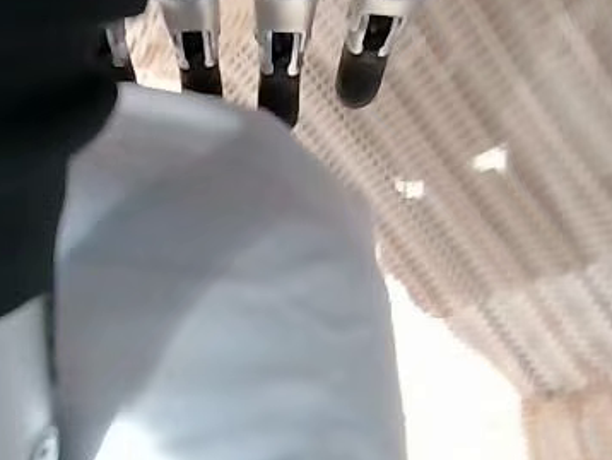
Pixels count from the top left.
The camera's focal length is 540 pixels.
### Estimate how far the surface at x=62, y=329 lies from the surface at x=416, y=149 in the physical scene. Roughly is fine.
237 millimetres

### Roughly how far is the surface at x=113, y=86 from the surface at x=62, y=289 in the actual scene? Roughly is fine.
64 millimetres

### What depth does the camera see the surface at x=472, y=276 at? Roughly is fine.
329 millimetres

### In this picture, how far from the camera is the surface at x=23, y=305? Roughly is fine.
65 millimetres

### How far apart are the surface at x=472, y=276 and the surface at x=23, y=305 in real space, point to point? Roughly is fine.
294 millimetres

